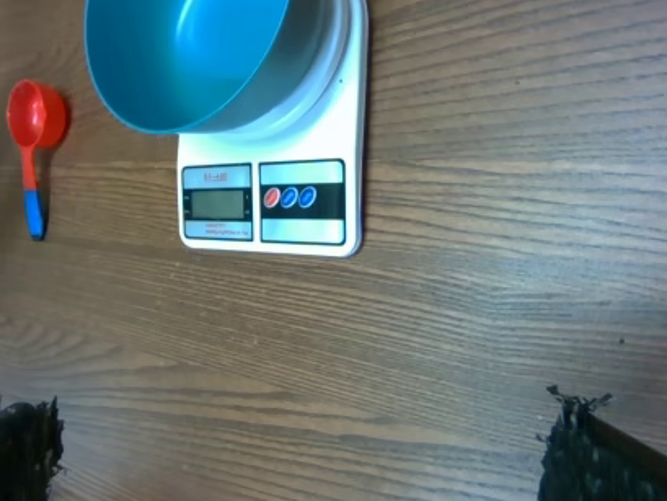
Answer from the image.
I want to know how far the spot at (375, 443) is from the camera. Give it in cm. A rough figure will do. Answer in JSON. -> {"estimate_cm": 34}
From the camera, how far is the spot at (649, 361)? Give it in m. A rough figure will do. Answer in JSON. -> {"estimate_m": 0.27}
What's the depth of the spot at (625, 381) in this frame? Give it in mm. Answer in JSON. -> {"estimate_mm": 277}
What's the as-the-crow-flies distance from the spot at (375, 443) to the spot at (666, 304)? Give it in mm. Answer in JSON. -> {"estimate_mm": 183}
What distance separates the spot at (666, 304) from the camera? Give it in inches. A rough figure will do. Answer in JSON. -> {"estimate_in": 11}
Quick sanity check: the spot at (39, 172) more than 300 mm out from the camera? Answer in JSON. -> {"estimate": true}
